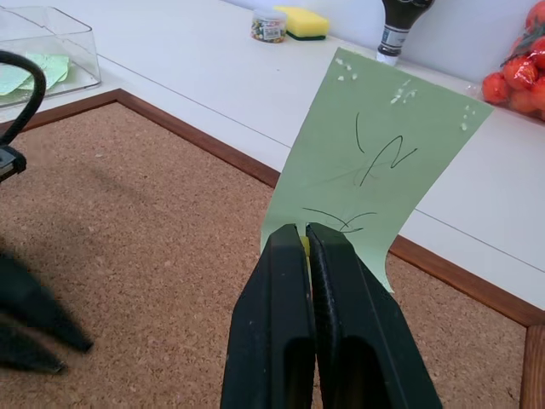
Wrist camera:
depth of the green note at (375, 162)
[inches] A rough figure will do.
roughly 4 in
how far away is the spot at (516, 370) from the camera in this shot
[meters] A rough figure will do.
roughly 0.17 m
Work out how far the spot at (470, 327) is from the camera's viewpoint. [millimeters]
roughly 181 mm
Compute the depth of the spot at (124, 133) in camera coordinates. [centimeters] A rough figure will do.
roughly 28 cm
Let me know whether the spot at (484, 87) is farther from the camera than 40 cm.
yes
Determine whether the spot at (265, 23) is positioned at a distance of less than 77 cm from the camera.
yes
